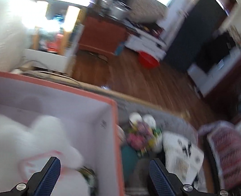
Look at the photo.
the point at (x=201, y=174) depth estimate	0.490 meters
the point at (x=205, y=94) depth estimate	2.536 meters
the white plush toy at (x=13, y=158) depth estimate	0.135 meters
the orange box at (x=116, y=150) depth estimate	0.276 meters
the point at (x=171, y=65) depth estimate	2.723 meters
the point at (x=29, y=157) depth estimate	0.151 meters
